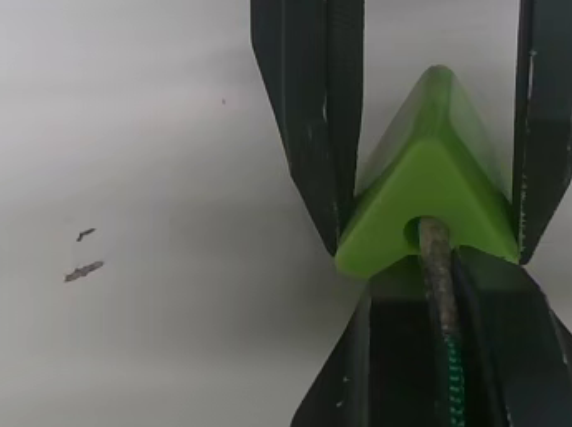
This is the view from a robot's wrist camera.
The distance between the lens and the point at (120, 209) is 14.4 cm.
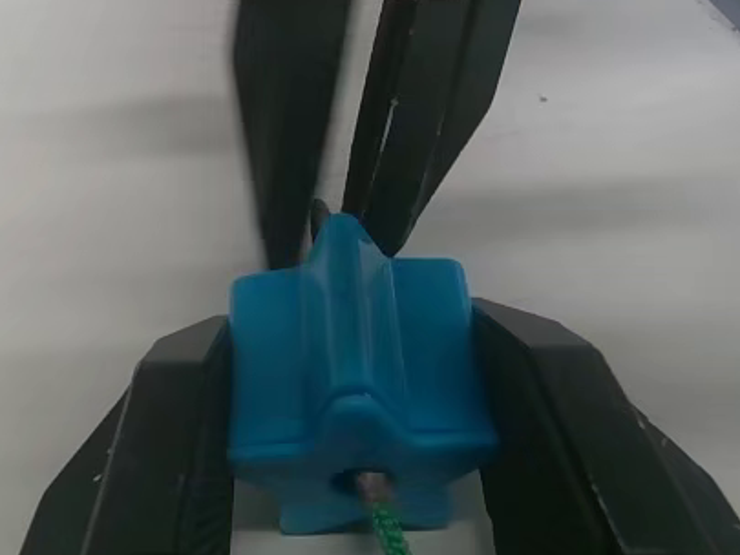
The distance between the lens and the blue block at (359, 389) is 7.2 cm.
